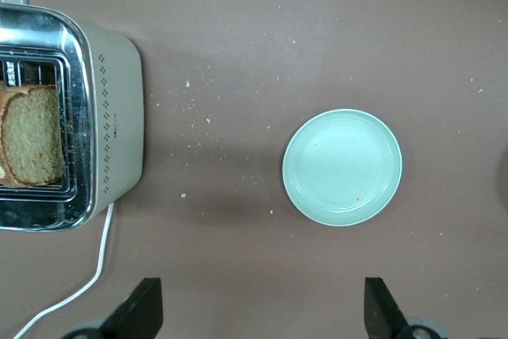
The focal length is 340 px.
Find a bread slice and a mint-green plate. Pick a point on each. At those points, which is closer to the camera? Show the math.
Bread slice: pixel (30, 127), depth ≈ 35.1 cm
Mint-green plate: pixel (342, 156), depth ≈ 57.4 cm
Depths: 35.1 < 57.4
Answer: bread slice
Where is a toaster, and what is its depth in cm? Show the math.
Pixel: (91, 63)
Edge pixels: (72, 19), (72, 227)
Apparent size = 227 − 19 = 208 px
Physical size ≈ 23.0 cm
Distance from the camera = focal length × physical size ÷ apparent size = 340 × 23.0 ÷ 208 = 37.6 cm
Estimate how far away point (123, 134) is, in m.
0.458
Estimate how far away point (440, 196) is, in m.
0.606
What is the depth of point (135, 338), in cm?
12.4
